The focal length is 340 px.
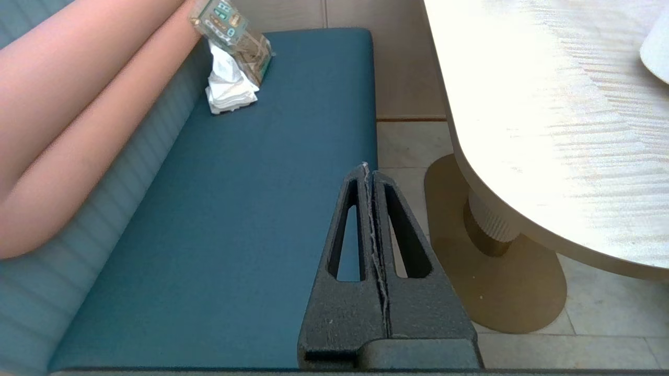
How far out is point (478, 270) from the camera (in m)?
1.113

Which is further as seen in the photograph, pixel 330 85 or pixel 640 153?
pixel 330 85

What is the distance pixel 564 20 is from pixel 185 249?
31.69 inches

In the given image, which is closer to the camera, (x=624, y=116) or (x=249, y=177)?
(x=624, y=116)

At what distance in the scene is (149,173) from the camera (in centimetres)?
83.7

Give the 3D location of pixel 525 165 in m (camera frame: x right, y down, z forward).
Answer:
(0.193, -0.026, 0.347)

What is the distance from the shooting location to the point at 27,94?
51.2cm

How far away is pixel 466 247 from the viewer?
117.3cm

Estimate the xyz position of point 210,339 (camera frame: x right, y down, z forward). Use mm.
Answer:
(-204, 241, 546)

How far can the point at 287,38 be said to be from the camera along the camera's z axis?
4.312 ft

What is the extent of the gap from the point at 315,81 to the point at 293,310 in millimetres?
752

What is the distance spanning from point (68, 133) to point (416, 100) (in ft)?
4.598

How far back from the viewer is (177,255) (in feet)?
2.174

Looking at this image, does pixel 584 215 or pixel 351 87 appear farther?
pixel 351 87

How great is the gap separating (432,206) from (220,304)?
922 millimetres

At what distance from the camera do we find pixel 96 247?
681 millimetres

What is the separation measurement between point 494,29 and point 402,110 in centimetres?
114.2

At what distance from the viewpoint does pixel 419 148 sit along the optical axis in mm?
1577

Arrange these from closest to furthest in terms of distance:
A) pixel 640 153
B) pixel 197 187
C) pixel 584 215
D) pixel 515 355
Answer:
pixel 584 215, pixel 640 153, pixel 197 187, pixel 515 355

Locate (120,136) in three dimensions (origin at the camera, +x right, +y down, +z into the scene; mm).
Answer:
(-433, -111, 678)

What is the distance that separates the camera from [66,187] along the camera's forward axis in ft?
1.813

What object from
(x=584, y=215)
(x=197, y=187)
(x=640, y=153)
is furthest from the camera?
(x=197, y=187)

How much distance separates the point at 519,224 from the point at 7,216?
2.172ft
